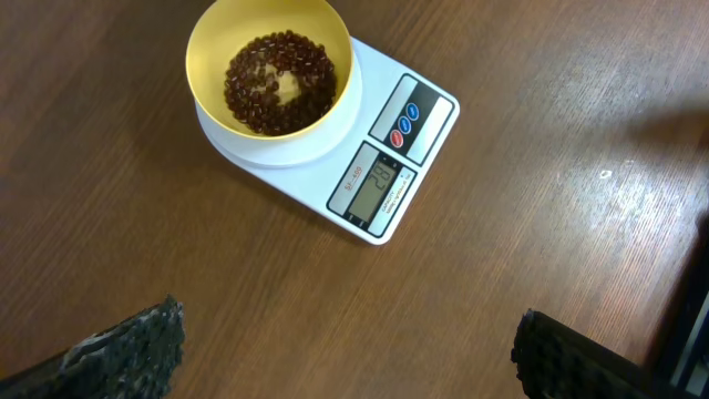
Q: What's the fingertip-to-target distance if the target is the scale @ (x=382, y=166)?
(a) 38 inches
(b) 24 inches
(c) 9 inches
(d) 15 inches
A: c
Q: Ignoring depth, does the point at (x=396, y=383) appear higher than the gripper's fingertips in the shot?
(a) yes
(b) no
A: b
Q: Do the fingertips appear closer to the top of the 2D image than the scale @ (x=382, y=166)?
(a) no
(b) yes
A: a
